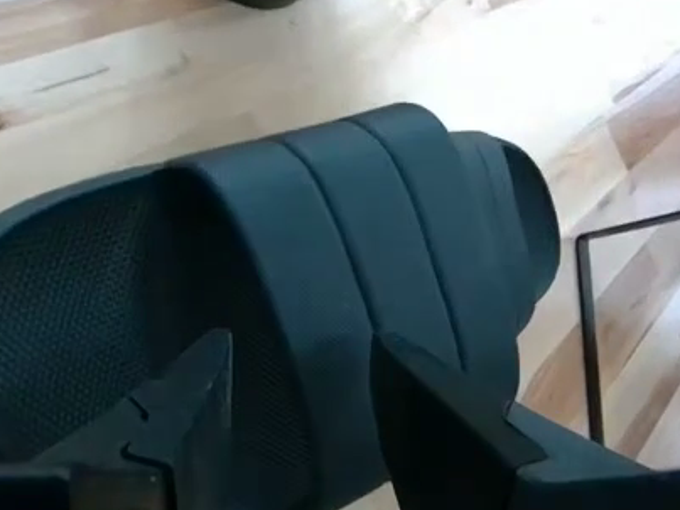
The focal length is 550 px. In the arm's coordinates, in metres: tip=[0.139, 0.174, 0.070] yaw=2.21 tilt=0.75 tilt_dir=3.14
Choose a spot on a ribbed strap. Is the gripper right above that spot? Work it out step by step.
Ribbed strap: at (299, 292)
Where the gripper would land: (300, 358)
Error right in the picture ≈ -0.001 m
Error up in the picture ≈ 0.013 m
Picture right, in the arm's axes = (cos(yaw), sin(yaw)) = (cos(2.21), sin(2.21)) = (-0.597, 0.803)
Picture up, in the arm's axes = (-sin(yaw), cos(yaw)) = (-0.803, -0.597)
Move = error right · picture right + error up · picture up = -0.001 · (-0.597, 0.803) + 0.013 · (-0.803, -0.597) = (-0.010, -0.009) m
Goal = tip + move = (0.139, 0.174) + (-0.010, -0.009) = (0.129, 0.165) m
Length of the move = √((-0.010)² + (-0.009)²) = 0.013 m
Lined up (within 0.02 m)? 0.013 < 0.02, so yes
